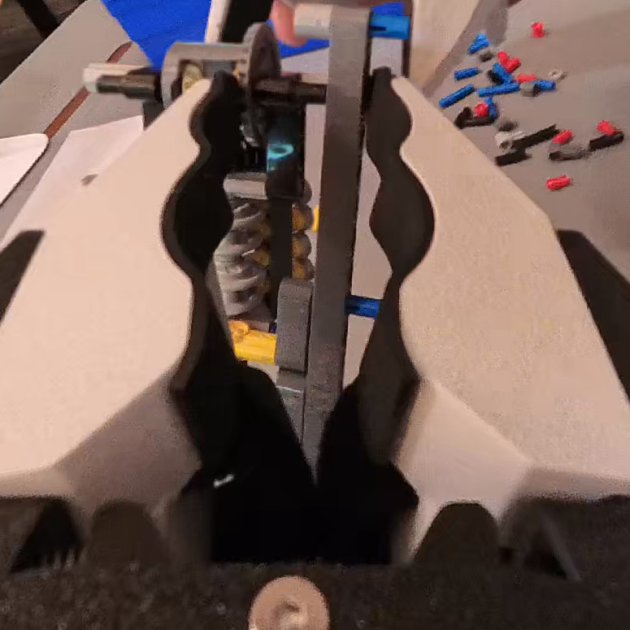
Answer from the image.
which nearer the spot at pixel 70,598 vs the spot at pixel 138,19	the spot at pixel 70,598
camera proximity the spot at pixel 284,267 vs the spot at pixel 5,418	the spot at pixel 5,418
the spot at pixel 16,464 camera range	69 mm
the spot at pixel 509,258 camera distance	91 mm
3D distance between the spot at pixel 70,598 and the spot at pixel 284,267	110 mm
